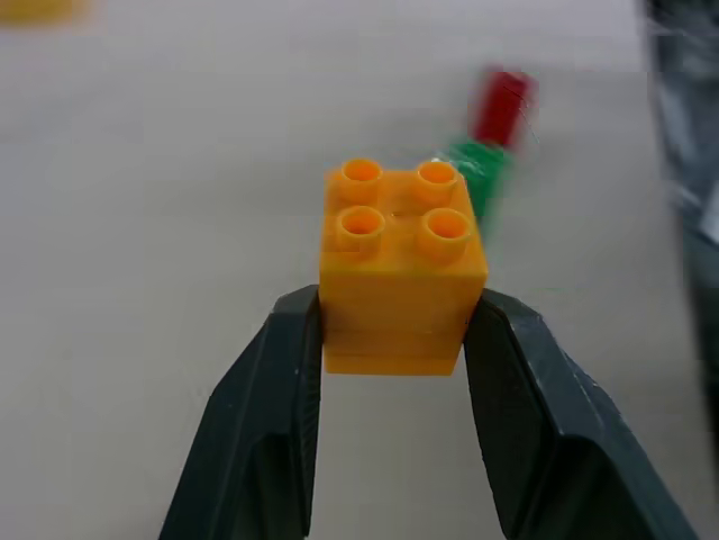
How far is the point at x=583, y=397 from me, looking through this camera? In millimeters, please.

62 millimeters.

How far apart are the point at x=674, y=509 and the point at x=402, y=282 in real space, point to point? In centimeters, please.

They're about 5 centimeters apart.

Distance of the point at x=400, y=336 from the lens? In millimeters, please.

The depth is 97 millimeters.

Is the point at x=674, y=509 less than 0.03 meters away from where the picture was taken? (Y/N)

N

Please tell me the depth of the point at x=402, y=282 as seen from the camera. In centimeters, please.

About 9 centimeters from the camera.

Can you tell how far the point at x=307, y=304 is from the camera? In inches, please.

About 3 inches.

